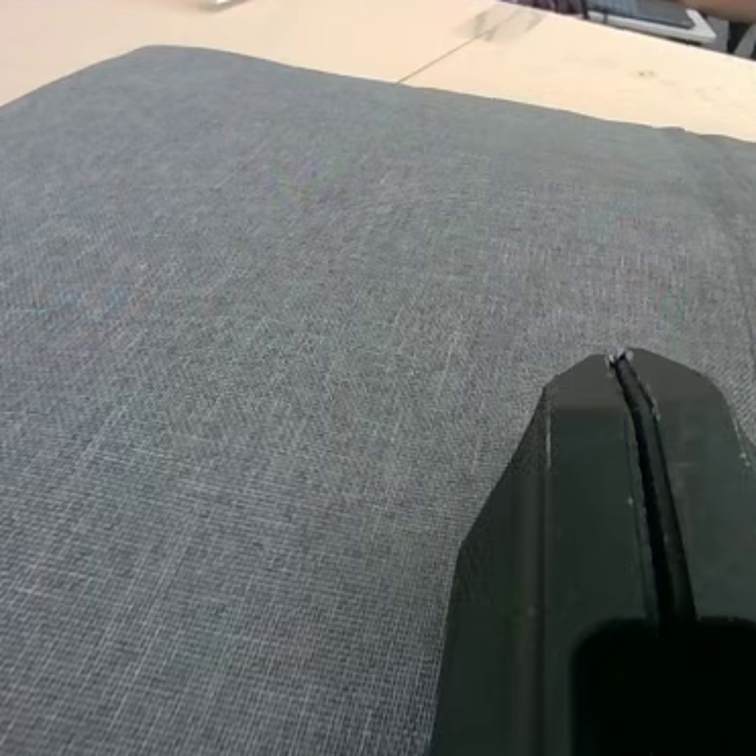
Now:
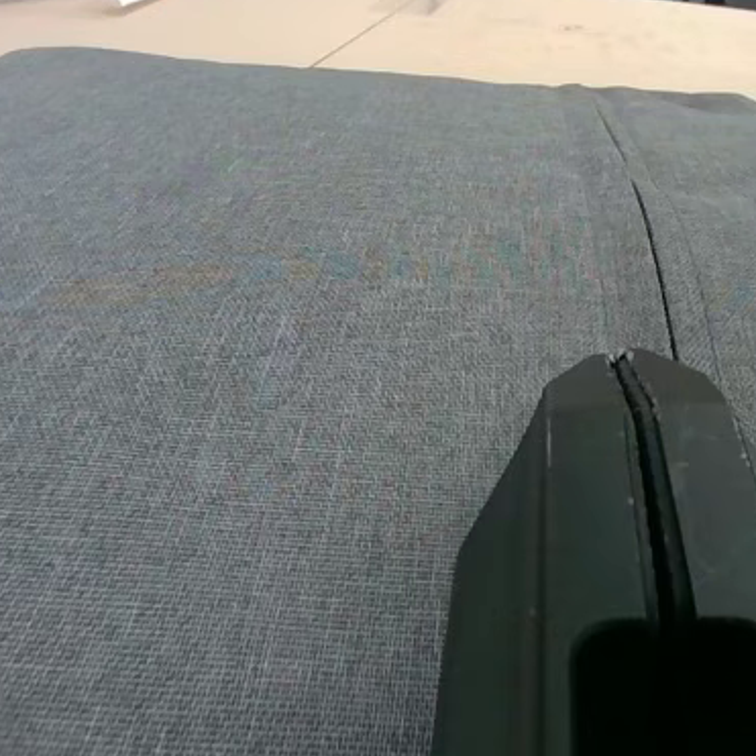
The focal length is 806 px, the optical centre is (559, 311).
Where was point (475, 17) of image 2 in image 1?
[553, 52]
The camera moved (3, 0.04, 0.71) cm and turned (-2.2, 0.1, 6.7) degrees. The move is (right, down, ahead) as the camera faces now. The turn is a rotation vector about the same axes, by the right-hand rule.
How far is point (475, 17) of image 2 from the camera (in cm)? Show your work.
Match in image 1: (553, 52)
Lens distortion: small
With the camera's turn undone = (553, 52) rotated by (2.2, -0.1, -6.7) degrees = (519, 20)
Disparity in x = 519 − 475 = 44 px
Pixels from centre = 519 − 559 = -40 px
Depth = (focal length × move right − pixels from centre × move ahead) ÷ disparity = (806 × 3 − (-40) × 0.71) ÷ 44 = (2418 − (-28.4)) ÷ 44 = 2446.4 ÷ 44 = 55.6 cm
